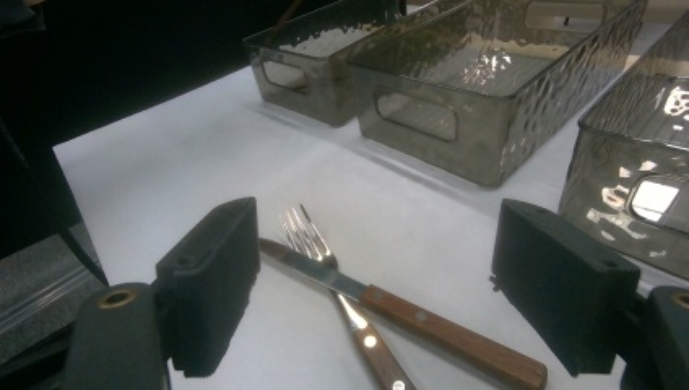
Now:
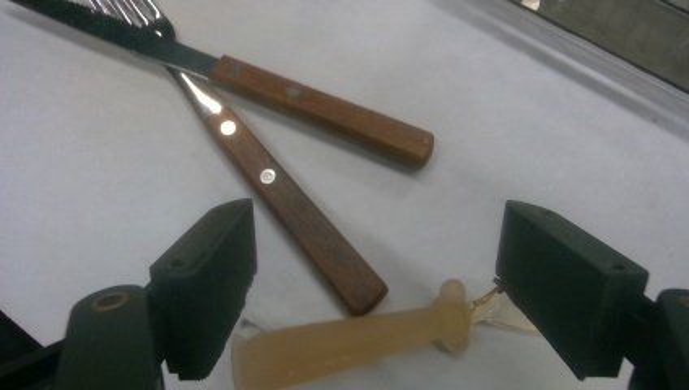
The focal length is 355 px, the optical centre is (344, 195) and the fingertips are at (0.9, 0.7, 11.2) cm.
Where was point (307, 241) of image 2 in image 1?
out of view
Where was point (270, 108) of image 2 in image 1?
[402, 327]
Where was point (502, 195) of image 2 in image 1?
out of view
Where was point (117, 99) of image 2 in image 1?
[293, 310]
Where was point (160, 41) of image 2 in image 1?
[328, 271]
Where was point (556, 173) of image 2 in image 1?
out of view
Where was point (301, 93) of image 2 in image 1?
[427, 318]
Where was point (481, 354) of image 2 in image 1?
out of view
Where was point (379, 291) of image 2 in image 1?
out of view
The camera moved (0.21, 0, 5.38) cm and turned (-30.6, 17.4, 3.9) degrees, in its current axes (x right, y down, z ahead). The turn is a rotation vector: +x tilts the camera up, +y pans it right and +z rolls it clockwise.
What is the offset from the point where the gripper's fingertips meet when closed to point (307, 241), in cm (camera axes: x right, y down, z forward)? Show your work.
Same point in image 1: out of view, so can't triangulate
Depth ~ 12.9 cm
Right of the camera = (x - centre x) * depth / focal length = (307 - 344) * 12.9 / 355 = -1.3 cm
Down from the camera = (y - centre y) * depth / focal length = (241 - 195) * 12.9 / 355 = 1.7 cm
From the fingertips = (right, down, depth) - fingertips = (-1.3, 1.7, 12.9) - (0.9, 0.7, 11.2) = (-2.2, 1.0, 1.7) cm
Between the fingers? maybe
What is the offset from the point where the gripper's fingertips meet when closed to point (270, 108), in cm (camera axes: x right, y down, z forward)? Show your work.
Same point in image 1: (402, 327)
Lens distortion: small
Corrected for the turn = (402, 327) rotated by (30.6, -17.4, -3.9) degrees = (293, 129)
Disparity in x = 293 - 270 = 23 px
Pixels from centre = 293 - 344 = -51 px
Depth = (focal length * move right - pixels from centre * move ahead) / disparity = (355 * 0.21 - (-51) * 5.38) / 23 = (74.55 - (-274.38)) / 23 = 348.93 / 23 = 15.2 cm
Right of the camera = (x - centre x) * depth / focal length = (270 - 344) * 15.2 / 355 = -3.2 cm
Down from the camera = (y - centre y) * depth / focal length = (108 - 195) * 15.2 / 355 = -3.7 cm
From the fingertips = (right, down, depth) - fingertips = (-3.2, -3.7, 15.2) - (0.9, 0.7, 11.2) = (-4.1, -4.4, 4.0) cm
Between the fingers? no
